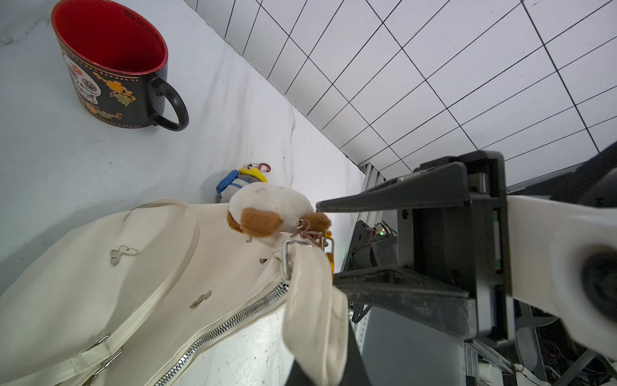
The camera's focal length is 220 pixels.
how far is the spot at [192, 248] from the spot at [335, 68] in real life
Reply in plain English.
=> The estimated distance from the spot at [192, 248] to the spot at [335, 68] is 45.8cm.
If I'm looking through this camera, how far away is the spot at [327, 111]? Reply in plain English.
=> The spot at [327, 111] lies at roughly 59.2cm from the camera.
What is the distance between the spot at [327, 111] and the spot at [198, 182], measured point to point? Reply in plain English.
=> The real-world distance between the spot at [327, 111] and the spot at [198, 182] is approximately 37.5cm.
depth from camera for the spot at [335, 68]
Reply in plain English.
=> From the lens, the spot at [335, 68] is about 50.8cm away.
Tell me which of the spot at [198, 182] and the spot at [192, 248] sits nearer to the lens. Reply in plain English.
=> Of the spot at [198, 182] and the spot at [192, 248], the shallower in depth is the spot at [192, 248].
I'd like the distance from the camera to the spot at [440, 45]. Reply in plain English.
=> Relative to the camera, the spot at [440, 45] sits at a depth of 41.9cm.
